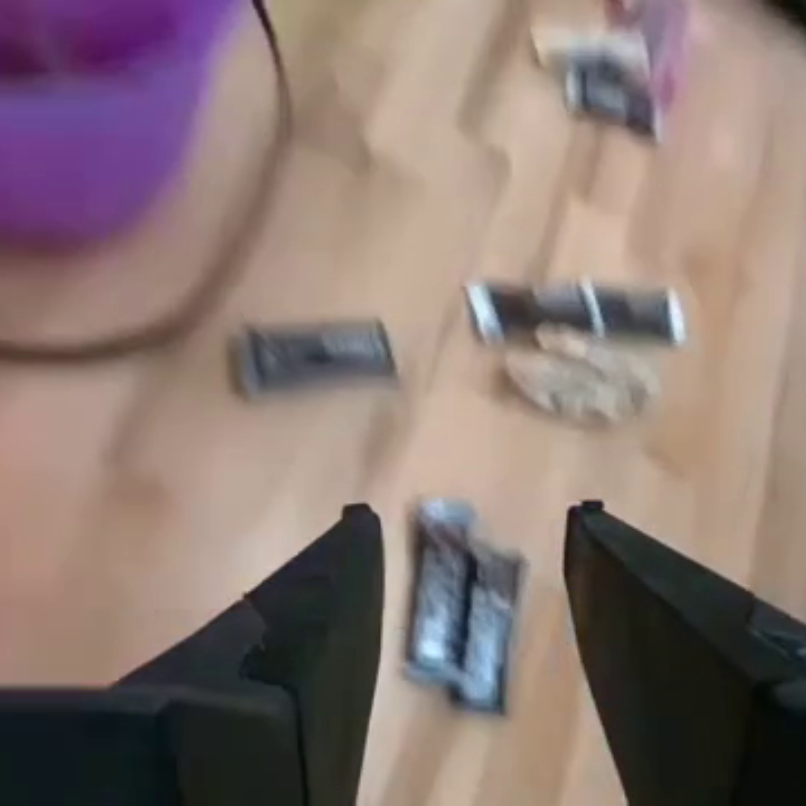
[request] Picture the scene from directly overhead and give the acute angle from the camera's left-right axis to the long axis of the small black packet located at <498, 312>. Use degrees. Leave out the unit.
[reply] 8
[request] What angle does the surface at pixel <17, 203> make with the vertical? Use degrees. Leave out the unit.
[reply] 8
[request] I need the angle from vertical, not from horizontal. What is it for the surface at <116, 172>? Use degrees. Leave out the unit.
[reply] 8
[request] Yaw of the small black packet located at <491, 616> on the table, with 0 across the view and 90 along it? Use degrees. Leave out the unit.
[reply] 80
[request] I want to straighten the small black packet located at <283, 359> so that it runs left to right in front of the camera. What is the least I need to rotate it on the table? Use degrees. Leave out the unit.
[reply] 13
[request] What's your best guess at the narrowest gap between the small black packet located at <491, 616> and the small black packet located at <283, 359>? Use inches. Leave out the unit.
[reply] 3.6
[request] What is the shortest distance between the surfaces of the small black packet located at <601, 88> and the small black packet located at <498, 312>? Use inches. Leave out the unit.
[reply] 4.6
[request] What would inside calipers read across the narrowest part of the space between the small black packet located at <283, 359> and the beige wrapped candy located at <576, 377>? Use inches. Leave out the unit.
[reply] 2.5
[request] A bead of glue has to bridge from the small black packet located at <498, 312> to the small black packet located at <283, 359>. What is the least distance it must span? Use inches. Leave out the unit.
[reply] 2.2
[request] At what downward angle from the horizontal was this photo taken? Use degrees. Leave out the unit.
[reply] 64
